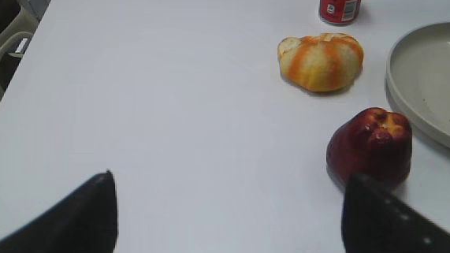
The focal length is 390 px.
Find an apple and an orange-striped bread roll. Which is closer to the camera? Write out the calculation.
Apple: pixel (373, 146), depth ≈ 32.7 cm
Orange-striped bread roll: pixel (324, 63), depth ≈ 43.3 cm
Depths: 32.7 < 43.3
Closer: apple
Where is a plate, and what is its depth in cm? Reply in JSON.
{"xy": [429, 69], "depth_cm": 46.8}
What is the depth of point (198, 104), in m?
0.46
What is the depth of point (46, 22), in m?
0.59
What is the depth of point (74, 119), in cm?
45.1
